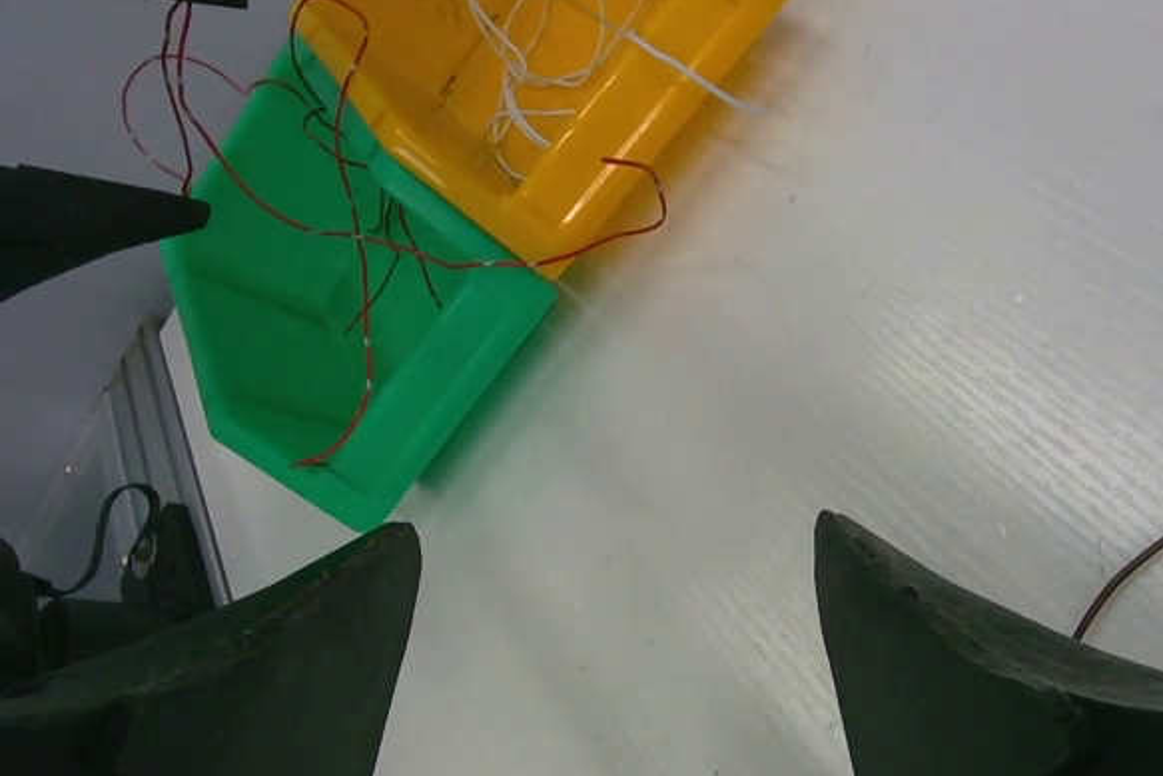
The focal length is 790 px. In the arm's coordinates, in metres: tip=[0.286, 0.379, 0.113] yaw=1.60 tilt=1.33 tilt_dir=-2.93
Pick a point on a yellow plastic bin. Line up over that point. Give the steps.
Yellow plastic bin: at (431, 76)
Going straight down, the gripper lands at: (813, 600)
Gap right in the image ≈ -0.150 m
Gap up in the image ≈ 0.255 m
Image right, in the arm's axes = (cos(yaw), sin(yaw)) = (cos(1.60), sin(1.60)) = (-0.029, 1.000)
Image up, in the arm's axes = (-sin(yaw), cos(yaw)) = (-1.000, -0.029)
Move = gap right · image right + gap up · image up = -0.150 · (-0.029, 1.000) + 0.255 · (-1.000, -0.029) = (-0.251, -0.157) m
Goal = tip + move = (0.286, 0.379) + (-0.251, -0.157) = (0.035, 0.222) m
Distance to move = √((-0.251)² + (-0.157)²) = 0.296 m
Lined up before the move (within 0.02 m)? 0.296 ≥ 0.02, so no
